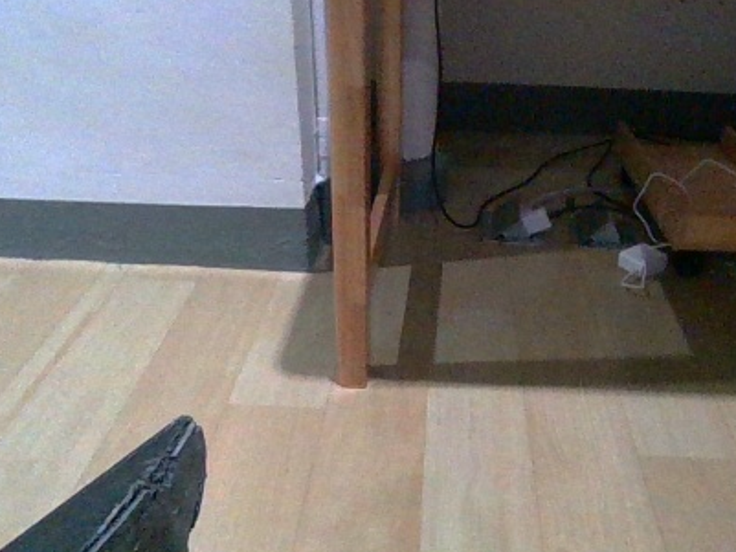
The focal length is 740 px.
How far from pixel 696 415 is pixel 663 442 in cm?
6.8

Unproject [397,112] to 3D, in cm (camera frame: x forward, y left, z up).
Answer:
(127.3, -5.3, 28.1)

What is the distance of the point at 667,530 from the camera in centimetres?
70.8

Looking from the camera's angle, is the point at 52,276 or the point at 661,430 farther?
the point at 52,276

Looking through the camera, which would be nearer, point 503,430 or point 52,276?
point 503,430

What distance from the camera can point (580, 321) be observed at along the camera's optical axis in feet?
3.39

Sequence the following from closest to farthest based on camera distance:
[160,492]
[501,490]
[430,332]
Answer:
[160,492]
[501,490]
[430,332]

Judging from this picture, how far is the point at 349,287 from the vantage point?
0.87 meters

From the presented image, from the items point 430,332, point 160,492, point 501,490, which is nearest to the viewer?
point 160,492

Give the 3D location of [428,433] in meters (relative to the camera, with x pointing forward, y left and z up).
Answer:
(0.848, -0.071, -0.184)

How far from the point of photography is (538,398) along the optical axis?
88.7 centimetres

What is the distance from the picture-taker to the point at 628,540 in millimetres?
701

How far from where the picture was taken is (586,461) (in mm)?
800

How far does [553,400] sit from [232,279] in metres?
0.53

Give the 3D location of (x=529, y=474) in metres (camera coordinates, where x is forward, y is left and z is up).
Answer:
(0.788, -0.178, -0.218)

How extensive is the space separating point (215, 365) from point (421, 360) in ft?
0.88

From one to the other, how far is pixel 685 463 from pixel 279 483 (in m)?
0.45

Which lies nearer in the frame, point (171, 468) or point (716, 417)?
point (171, 468)

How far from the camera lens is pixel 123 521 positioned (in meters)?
0.08

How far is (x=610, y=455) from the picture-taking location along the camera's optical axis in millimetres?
805

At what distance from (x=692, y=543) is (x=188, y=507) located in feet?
2.39

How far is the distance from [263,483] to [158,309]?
15.45 inches

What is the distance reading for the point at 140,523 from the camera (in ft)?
0.27
